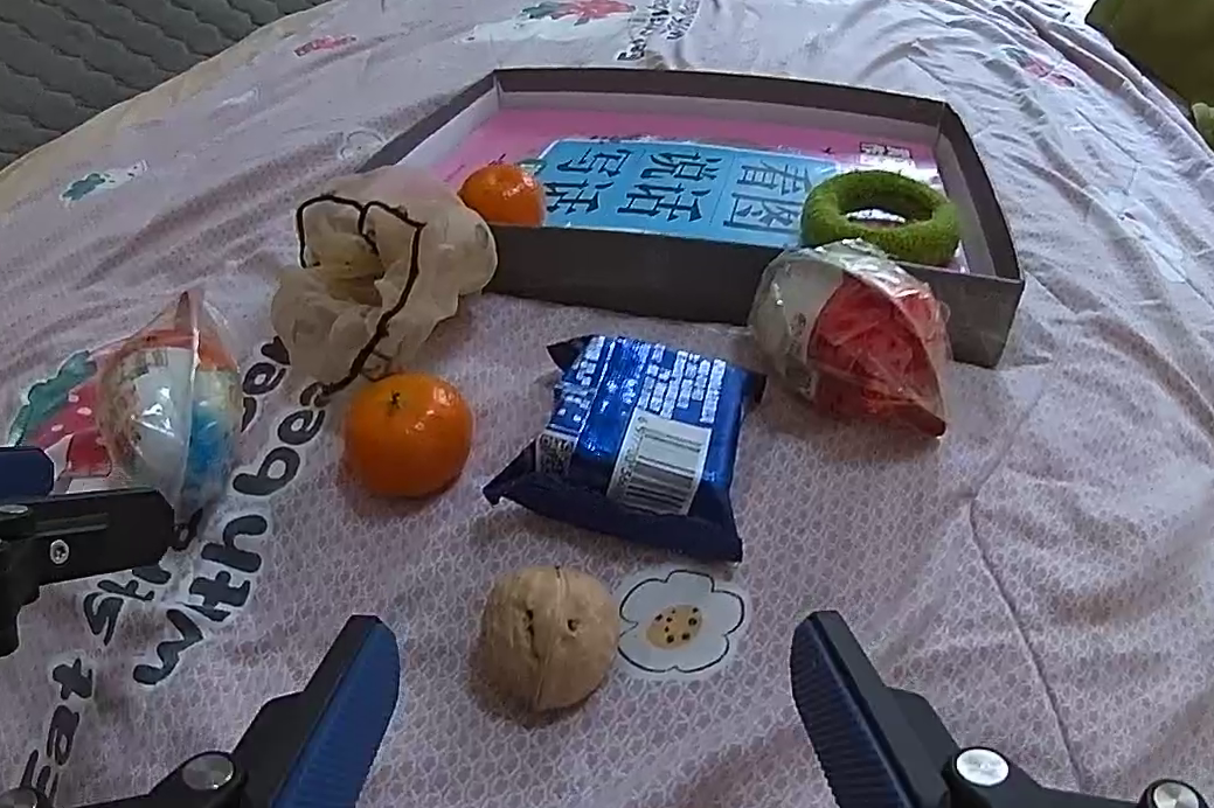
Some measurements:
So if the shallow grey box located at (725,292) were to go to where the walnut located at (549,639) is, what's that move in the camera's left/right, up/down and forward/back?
left: 2.2 in, down: 3.9 in and back: 4.0 in

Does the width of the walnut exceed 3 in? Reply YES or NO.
NO

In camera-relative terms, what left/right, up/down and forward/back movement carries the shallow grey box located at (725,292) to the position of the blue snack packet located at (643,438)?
left: 1.4 in, down: 2.1 in and back: 2.8 in

